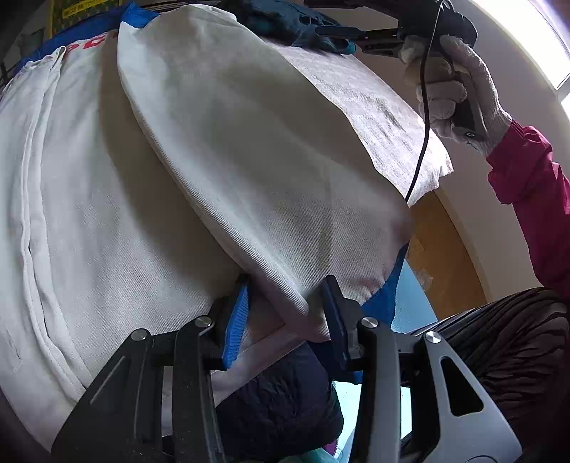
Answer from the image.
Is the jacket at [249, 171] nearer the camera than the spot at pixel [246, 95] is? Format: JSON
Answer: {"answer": true}
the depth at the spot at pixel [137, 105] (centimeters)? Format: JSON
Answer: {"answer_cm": 12.9}
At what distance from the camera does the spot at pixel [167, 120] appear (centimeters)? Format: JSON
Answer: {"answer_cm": 13.7}
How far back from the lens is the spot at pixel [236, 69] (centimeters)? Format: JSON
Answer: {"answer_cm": 17.5}
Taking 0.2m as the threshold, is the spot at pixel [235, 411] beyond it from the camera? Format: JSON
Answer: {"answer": true}
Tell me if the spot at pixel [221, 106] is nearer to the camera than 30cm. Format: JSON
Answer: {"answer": true}
